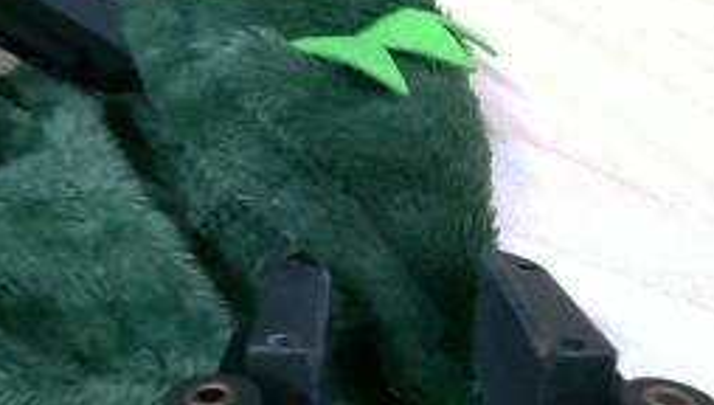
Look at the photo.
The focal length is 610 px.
Depth estimate for the plush seen at (29, 265), please.
[A] 8.7 centimeters
[B] 4.8 centimeters
[A]
What's the depth of the spikes seen at (394, 43) in this frame?
[A] 16.1 centimeters
[B] 9.7 centimeters
[B]
Distance of pixel (116, 341) from the lens?
[A] 31.3 centimeters
[B] 16.3 centimeters
[C] 60.0 centimeters
[D] 8.5 centimeters
[D]
